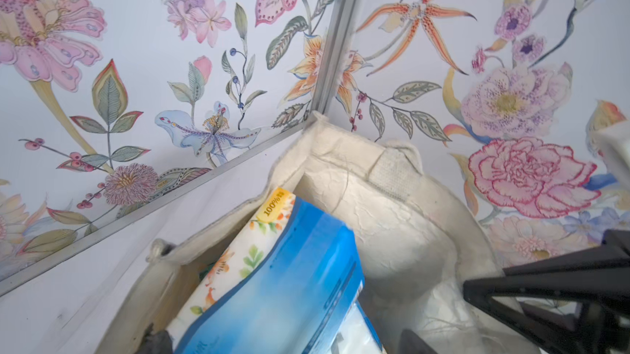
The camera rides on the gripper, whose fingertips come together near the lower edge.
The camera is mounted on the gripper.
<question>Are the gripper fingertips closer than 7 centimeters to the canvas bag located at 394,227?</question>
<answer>no</answer>
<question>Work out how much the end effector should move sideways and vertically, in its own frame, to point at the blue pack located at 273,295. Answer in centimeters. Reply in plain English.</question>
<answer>The in-plane displacement from the gripper axis to the blue pack located at 273,295 amounts to 0.8 centimeters to the left and 2.4 centimeters down.</answer>
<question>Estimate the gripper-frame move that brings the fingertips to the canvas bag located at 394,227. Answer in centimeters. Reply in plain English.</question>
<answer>The hand-frame displacement from the fingertips to the canvas bag located at 394,227 is 9.2 centimeters to the right, 2.3 centimeters down and 11.7 centimeters forward.</answer>
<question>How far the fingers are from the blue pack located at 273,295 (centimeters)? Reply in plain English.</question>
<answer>The straight-line distance between the gripper tips and the blue pack located at 273,295 is 5.3 centimeters.</answer>
